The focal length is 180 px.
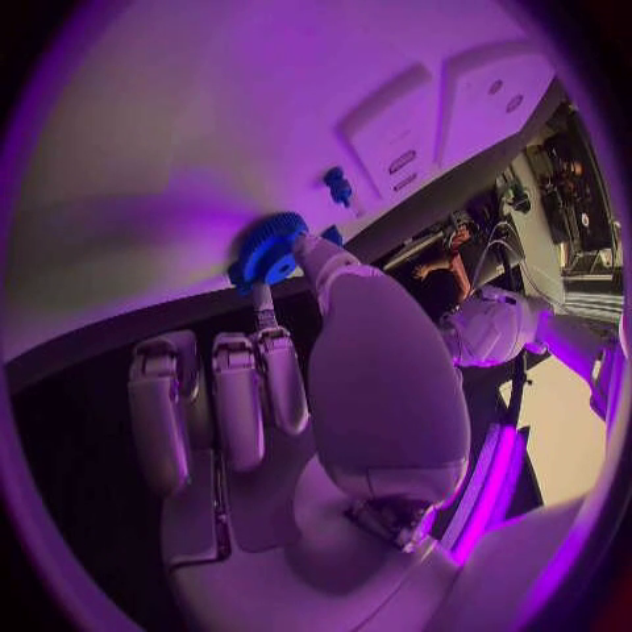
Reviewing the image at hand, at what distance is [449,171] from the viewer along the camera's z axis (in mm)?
148

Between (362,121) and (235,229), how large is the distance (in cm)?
9.1

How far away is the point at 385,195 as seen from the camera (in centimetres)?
14.8

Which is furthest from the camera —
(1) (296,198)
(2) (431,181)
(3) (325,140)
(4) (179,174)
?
(2) (431,181)

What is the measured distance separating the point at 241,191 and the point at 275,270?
62mm

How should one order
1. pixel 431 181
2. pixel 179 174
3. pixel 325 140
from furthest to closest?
pixel 431 181 > pixel 325 140 > pixel 179 174

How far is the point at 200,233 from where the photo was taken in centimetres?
9.0

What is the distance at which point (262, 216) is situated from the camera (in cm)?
11.0

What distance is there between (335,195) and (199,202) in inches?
3.13

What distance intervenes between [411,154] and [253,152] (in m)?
0.11

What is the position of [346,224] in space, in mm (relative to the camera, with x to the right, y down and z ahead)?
(42, -84, 193)

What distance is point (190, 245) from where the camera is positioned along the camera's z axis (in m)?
0.09

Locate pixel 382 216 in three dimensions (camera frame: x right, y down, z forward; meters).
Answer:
(0.097, -0.107, 0.216)

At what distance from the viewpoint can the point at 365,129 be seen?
6.6 centimetres

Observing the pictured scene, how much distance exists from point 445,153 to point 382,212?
0.10 m

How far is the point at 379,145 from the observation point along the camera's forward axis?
8.0 cm

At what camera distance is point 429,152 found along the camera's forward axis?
10.0 centimetres

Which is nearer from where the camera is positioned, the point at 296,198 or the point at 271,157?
the point at 271,157

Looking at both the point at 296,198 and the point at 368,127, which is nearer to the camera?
the point at 368,127

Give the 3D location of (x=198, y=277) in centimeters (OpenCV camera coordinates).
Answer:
(-9.4, -2.5, 13.0)

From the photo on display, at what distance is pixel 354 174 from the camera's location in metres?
0.11
